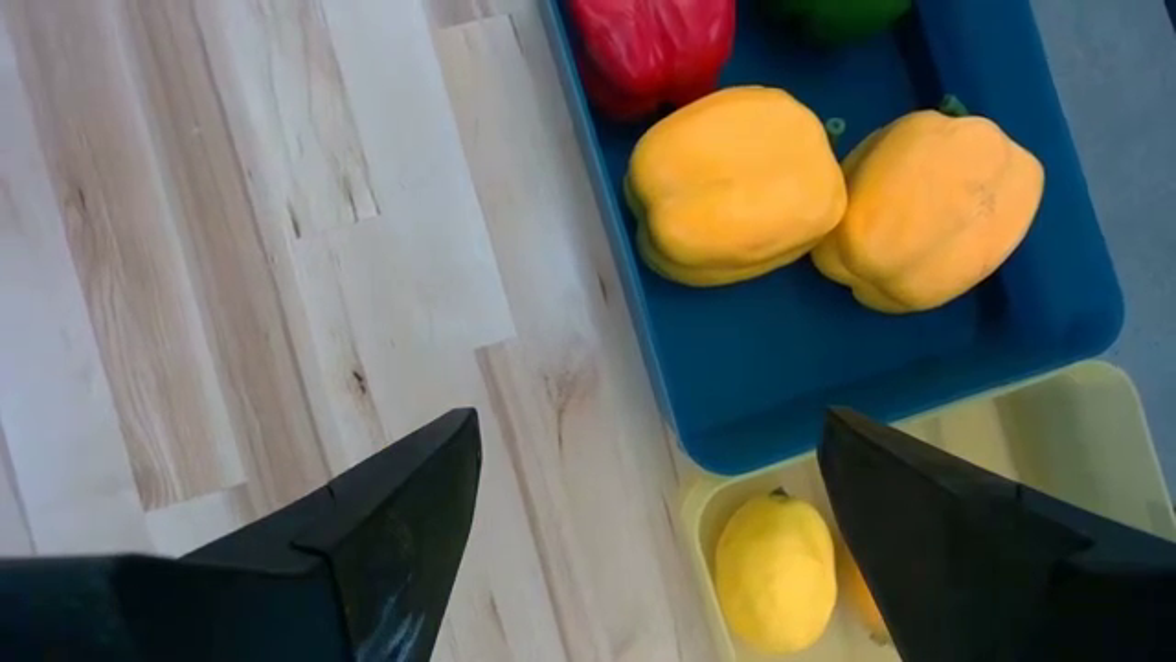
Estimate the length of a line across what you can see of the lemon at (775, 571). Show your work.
Actual span ≈ 4.9 cm
Endpoints: (713, 571), (835, 571)
Apparent span = 835 - 713 = 122 px
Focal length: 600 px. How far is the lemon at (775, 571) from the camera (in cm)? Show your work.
Distance = focal length * actual span / apparent span = 600 * 4.9 / 122 = 24.1 cm
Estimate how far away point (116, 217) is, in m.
0.258
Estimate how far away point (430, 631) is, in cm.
8.5
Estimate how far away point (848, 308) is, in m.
0.290
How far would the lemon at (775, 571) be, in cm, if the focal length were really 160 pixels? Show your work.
Distance = focal length * actual span / apparent span = 160 * 4.9 / 122 = 6.4 cm
